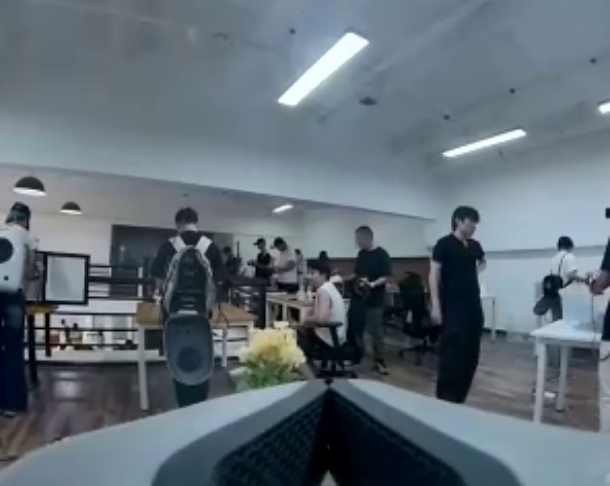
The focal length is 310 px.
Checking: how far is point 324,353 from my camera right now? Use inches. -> About 115.3 in.
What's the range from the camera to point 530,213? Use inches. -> Point 530,213 sits about 170.4 in away.
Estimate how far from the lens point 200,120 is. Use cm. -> Depth: 374.3 cm.
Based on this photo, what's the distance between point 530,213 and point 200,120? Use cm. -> About 516.6 cm apart.
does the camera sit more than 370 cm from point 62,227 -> Yes.
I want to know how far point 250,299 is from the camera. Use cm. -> I'd estimate 473.1 cm.
